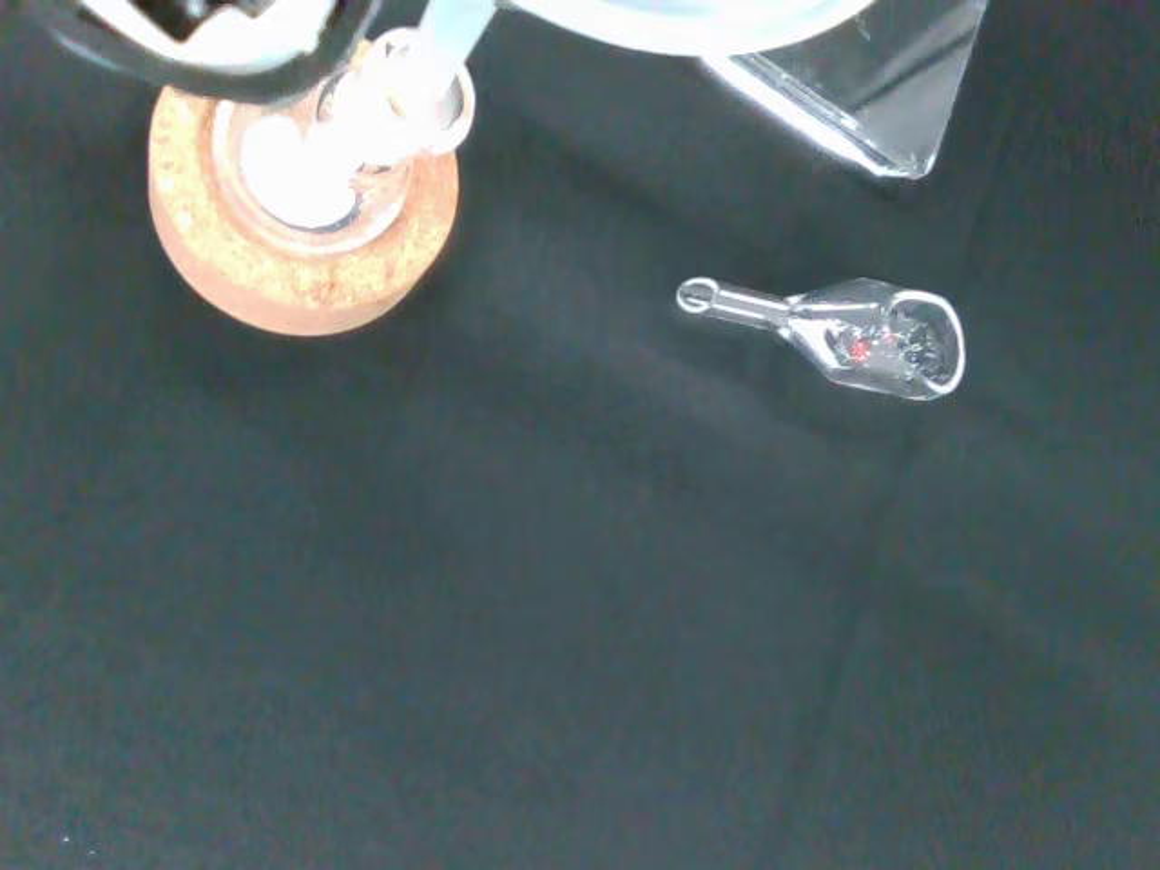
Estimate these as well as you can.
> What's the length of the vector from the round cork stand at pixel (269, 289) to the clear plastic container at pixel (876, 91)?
Approx. 23.8 cm.
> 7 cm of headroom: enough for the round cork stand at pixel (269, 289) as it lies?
Yes.
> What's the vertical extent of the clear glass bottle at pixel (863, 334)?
Approx. 2.8 cm.
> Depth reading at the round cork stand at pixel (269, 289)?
Approx. 28.3 cm.
